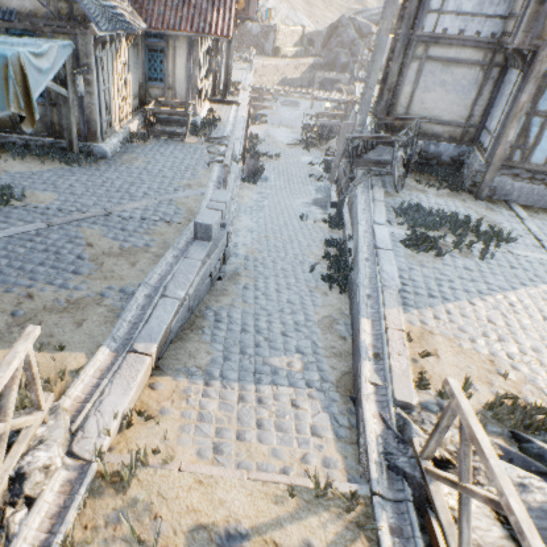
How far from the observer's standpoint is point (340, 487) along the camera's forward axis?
4.51 m

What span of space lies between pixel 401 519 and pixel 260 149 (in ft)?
87.8

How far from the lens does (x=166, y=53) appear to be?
1632 centimetres

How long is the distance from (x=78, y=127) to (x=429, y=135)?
462 inches

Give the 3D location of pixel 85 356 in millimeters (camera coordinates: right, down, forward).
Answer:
(-2679, 1179, 5611)

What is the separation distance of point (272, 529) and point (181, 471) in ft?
3.56

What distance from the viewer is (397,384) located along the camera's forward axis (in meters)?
5.97

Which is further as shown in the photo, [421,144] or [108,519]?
[421,144]

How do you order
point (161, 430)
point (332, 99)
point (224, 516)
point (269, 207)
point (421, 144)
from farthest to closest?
point (332, 99)
point (269, 207)
point (421, 144)
point (161, 430)
point (224, 516)

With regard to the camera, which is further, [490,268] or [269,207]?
[269,207]

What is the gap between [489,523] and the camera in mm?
4453

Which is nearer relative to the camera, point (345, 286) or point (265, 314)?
point (265, 314)

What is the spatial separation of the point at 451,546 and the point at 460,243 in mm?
7758

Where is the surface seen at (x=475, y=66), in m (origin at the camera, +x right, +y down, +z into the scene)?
(6.19, -6.44, 14.74)

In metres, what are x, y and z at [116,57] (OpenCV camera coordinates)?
(-5.20, -7.05, 13.75)

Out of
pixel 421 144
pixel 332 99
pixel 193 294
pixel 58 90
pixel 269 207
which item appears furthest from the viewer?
pixel 332 99

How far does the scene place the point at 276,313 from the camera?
8452 mm

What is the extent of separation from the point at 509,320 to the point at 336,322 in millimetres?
2983

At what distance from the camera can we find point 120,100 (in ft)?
48.2

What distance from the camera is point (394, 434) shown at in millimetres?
5232

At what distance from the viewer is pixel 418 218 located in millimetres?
11629

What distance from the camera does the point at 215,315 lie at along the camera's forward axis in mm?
7937

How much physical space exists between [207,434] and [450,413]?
104 inches
